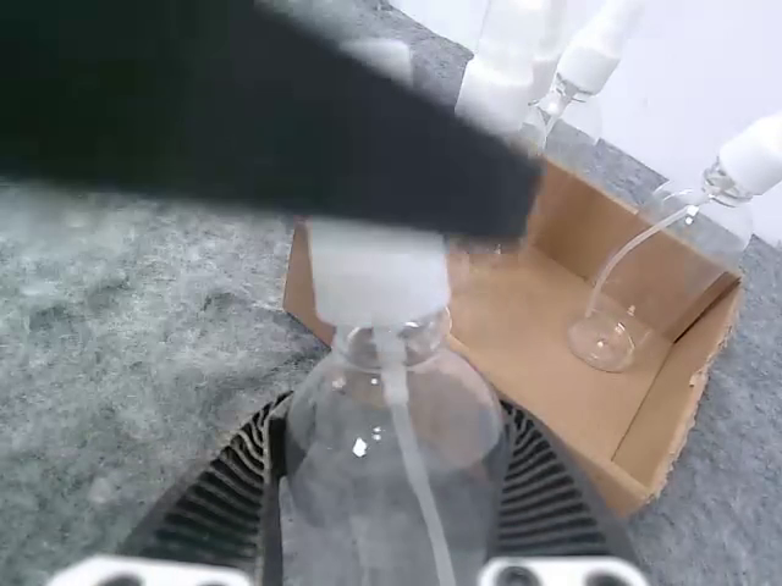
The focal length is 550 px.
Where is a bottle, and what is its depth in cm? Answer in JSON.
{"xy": [395, 446], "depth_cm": 10.4}
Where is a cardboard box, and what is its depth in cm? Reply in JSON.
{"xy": [623, 424], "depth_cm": 25.7}
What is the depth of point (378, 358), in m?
0.103
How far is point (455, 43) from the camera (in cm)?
50.9
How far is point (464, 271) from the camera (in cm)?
29.8
